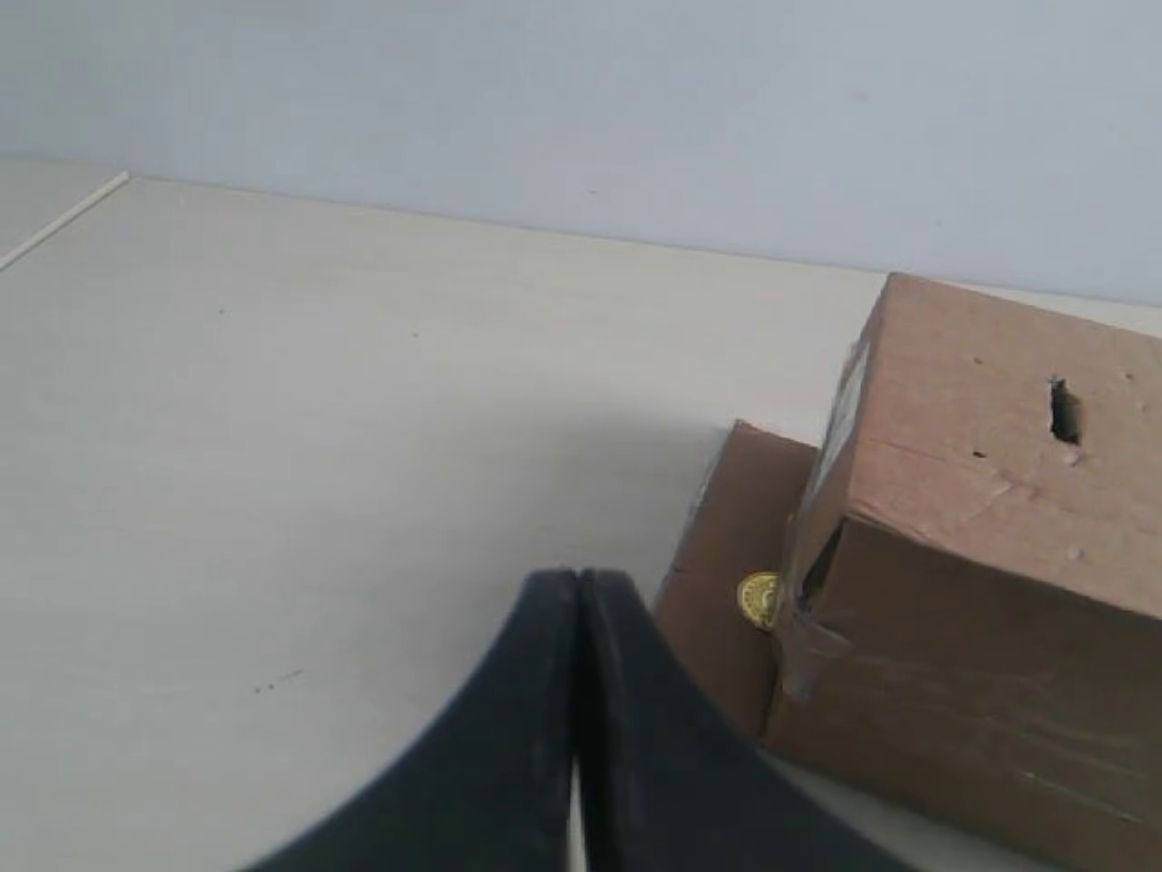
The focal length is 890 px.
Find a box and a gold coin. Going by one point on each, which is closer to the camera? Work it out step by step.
Box: at (970, 627), depth: about 26.6 cm
Gold coin: at (759, 585), depth: about 38.1 cm
Comparison: 26.6 < 38.1
Closer: box
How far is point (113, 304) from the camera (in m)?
0.533
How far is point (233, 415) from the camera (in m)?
0.456
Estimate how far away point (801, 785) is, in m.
0.316
